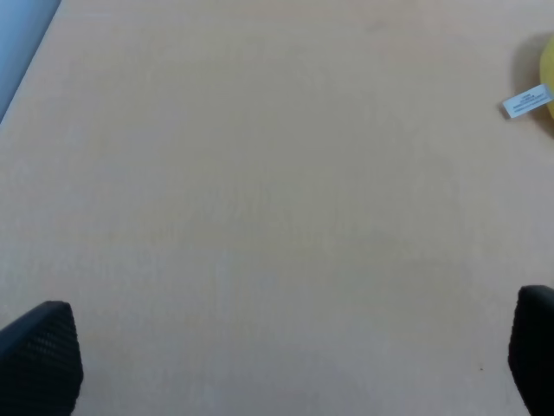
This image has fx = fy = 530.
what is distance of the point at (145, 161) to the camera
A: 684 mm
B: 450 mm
B

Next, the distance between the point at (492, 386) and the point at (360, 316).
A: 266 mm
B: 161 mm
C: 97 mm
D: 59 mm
C

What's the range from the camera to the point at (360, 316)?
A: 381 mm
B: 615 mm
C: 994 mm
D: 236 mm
A

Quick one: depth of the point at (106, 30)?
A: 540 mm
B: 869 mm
A

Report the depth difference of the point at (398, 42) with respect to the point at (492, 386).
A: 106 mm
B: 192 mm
B

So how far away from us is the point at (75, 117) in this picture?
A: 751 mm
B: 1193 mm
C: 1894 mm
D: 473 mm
D

